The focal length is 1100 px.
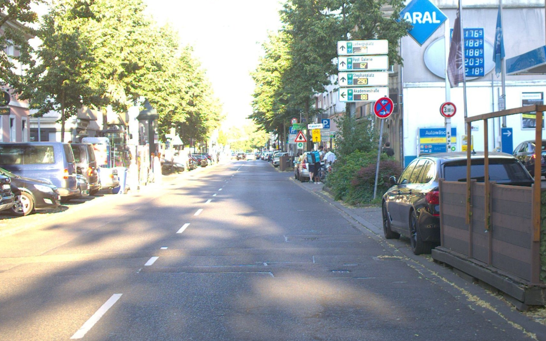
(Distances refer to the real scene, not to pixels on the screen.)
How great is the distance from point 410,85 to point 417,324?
142 ft

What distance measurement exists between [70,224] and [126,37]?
3156 cm

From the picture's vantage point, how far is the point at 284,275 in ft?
45.3

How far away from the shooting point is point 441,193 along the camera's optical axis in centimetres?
1557

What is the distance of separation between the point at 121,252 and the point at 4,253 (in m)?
2.44

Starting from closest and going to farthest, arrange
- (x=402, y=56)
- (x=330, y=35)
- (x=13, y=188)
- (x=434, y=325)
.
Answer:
1. (x=434, y=325)
2. (x=13, y=188)
3. (x=330, y=35)
4. (x=402, y=56)

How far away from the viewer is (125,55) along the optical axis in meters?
55.9

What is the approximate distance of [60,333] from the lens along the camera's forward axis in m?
9.37

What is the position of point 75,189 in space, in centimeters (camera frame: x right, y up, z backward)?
(-590, -57, -3306)

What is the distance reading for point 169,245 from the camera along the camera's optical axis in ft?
60.0

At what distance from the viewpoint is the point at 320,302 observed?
1124 centimetres

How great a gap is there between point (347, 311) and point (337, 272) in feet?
11.5

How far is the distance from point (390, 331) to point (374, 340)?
1.62 feet

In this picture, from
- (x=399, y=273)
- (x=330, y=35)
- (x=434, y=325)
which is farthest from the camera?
(x=330, y=35)

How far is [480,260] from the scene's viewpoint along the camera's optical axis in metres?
12.9

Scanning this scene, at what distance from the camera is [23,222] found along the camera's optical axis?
26.0m

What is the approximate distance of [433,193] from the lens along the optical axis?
1580 centimetres

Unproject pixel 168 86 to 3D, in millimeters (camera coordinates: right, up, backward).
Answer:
(-5452, 4361, -57481)

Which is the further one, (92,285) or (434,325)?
(92,285)

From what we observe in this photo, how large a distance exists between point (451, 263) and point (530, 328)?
5.12 m

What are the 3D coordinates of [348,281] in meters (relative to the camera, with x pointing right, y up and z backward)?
(0.91, -1.32, -13.27)

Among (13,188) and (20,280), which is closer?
(20,280)

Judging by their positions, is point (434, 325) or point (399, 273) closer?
point (434, 325)
